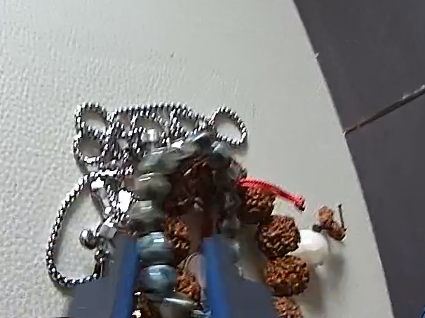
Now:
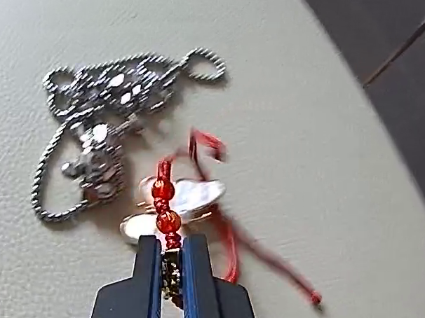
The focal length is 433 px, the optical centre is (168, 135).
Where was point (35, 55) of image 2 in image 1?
[65, 79]
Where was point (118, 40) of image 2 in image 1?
[150, 81]
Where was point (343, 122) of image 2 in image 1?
[336, 207]
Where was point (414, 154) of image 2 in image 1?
hidden
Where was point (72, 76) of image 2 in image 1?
[103, 116]
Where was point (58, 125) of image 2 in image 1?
[81, 171]
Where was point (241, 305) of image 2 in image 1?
on the gripper
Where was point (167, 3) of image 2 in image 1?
[202, 48]
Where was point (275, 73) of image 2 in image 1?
[287, 147]
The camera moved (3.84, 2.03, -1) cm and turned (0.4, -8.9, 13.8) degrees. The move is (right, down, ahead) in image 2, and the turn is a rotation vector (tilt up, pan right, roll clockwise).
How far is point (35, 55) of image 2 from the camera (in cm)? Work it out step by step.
Match in image 1: (65, 79)
Lens distortion: too large to triangulate
Estimated depth ≈ 17.3 cm
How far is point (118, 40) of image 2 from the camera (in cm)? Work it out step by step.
Match in image 1: (150, 81)
Lens distortion: small
Without the rotation = (150, 81) rotated by (-0.4, 8.9, -13.8) degrees = (205, 82)
Disparity in x = 205 − 118 = 87 px
Pixels from centre = 205 − 168 = 37 px
Depth = (focal length × move right − pixels from centre × move ahead) ÷ disparity = (433 × 3.84 − 37 × (-1)) ÷ 87 = (1662.72 − (-37)) ÷ 87 = 1699.72 ÷ 87 = 19.5 cm
